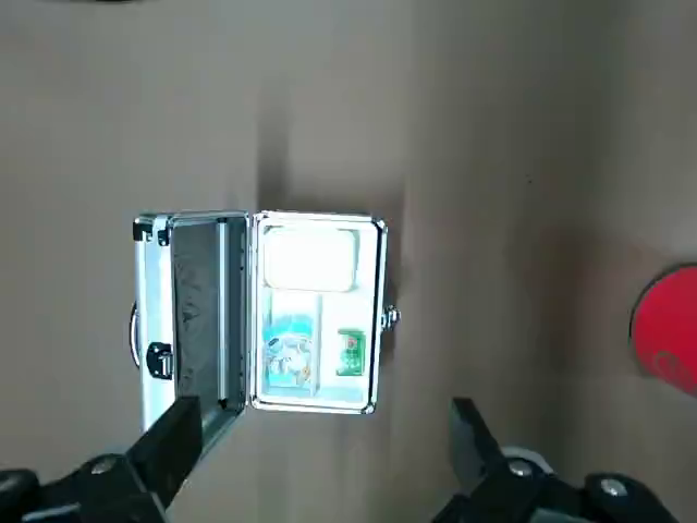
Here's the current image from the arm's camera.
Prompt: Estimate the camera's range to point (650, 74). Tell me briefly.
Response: 0.584 m from the camera.

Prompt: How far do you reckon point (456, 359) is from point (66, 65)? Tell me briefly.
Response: They're about 0.708 m apart.

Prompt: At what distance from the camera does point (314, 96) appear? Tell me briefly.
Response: The depth is 0.592 m.

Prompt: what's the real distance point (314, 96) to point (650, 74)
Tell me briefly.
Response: Best guess: 0.470 m.

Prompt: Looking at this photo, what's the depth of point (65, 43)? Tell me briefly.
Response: 0.585 m, roughly.

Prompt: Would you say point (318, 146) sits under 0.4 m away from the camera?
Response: no

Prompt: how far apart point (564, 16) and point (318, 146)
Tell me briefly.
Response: approx 0.381 m

